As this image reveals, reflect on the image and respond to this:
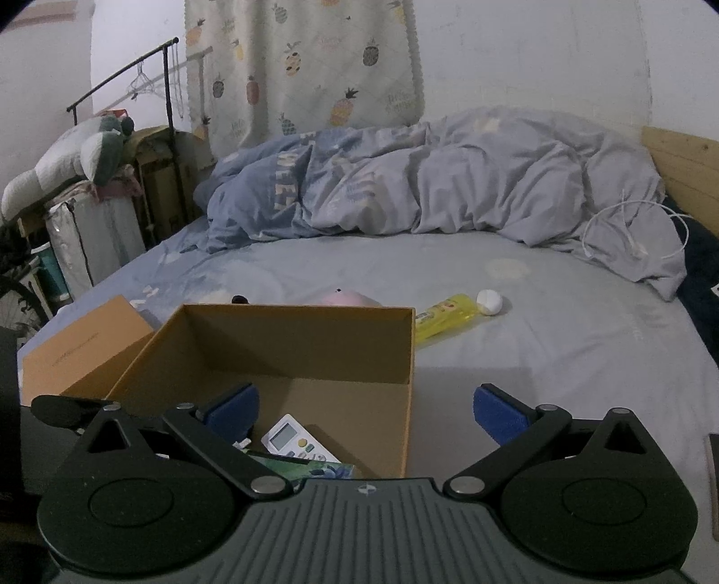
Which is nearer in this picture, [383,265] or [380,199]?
[383,265]

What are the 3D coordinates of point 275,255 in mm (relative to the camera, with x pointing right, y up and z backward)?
(-229, 131, -792)

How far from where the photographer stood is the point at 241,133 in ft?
4.27

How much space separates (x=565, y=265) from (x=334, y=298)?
518 millimetres

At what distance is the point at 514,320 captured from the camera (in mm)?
509

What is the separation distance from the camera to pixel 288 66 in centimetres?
111.8

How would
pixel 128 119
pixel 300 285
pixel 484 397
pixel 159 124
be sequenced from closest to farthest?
pixel 484 397, pixel 300 285, pixel 128 119, pixel 159 124

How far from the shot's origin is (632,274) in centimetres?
59.6

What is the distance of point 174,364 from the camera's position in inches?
14.15

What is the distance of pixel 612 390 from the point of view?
351 mm

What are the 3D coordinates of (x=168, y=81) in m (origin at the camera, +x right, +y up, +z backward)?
(-0.934, 1.056, -1.078)

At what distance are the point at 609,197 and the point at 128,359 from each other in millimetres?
1172

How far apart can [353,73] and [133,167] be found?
1008 millimetres

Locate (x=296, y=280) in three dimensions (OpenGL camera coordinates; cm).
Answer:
(-14.7, 5.9, -67.0)

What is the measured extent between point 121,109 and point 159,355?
2.01 metres

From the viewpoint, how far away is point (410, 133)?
43.37 inches

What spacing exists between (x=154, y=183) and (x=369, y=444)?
4.930 feet

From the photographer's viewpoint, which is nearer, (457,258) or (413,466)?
(413,466)

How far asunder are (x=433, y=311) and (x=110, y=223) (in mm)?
1301

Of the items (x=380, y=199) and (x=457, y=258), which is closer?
(x=457, y=258)

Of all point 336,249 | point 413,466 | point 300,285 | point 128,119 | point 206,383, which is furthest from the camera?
point 128,119

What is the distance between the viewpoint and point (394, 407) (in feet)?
1.22

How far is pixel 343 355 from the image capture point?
38.6cm
